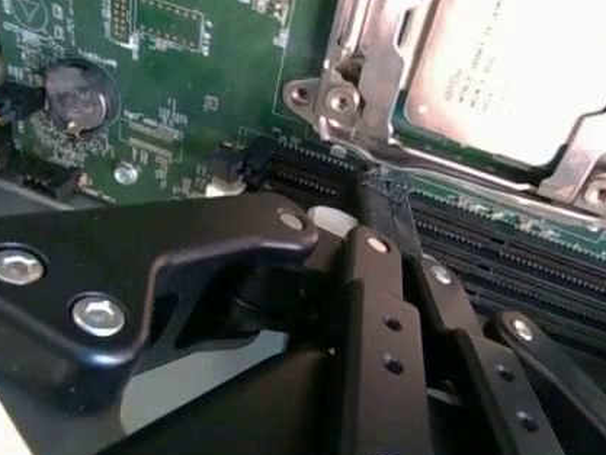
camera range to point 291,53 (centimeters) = 15
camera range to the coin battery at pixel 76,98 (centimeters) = 18
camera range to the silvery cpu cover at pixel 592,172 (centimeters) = 14
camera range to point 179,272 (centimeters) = 9
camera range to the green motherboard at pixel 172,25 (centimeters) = 16
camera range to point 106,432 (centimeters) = 7
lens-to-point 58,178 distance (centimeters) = 20
